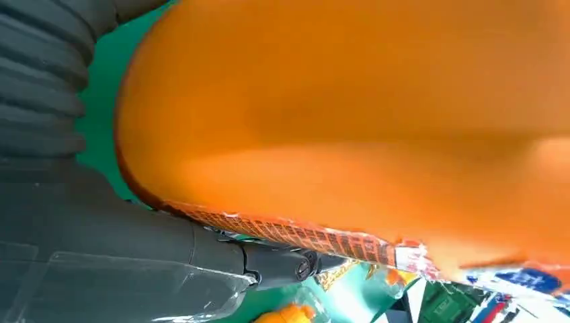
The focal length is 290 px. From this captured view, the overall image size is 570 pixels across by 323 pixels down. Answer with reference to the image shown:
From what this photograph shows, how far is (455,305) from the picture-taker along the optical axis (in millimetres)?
2425

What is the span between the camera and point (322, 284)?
45.6 cm

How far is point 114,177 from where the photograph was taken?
209 millimetres

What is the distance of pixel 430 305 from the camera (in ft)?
8.166

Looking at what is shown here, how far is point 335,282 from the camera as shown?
19.67 inches

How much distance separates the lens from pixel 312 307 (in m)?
0.404
